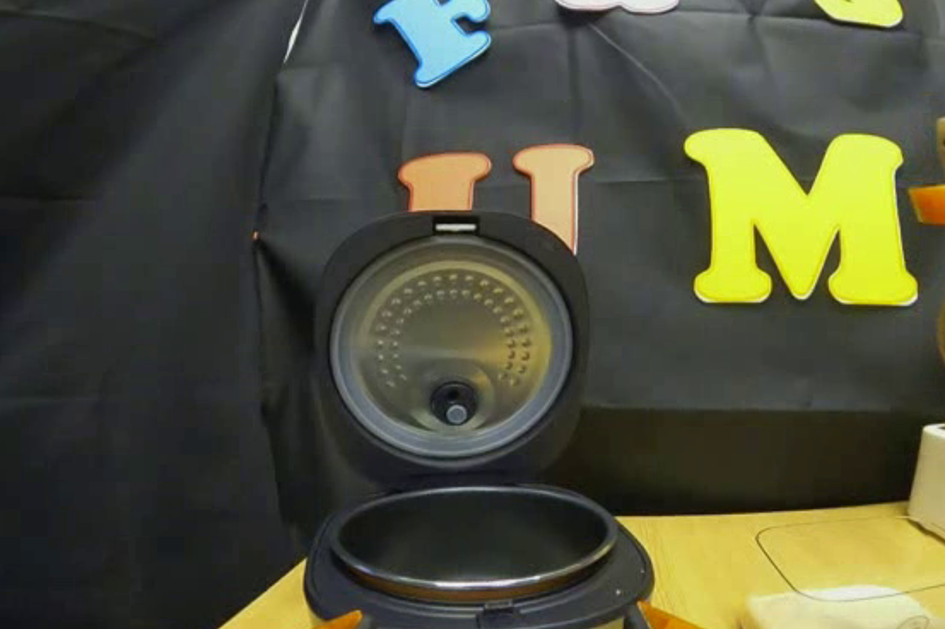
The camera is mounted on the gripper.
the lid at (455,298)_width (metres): 0.206
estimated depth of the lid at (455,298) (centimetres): 40.0
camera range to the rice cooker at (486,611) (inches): 9.6
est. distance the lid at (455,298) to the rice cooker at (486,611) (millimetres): 256
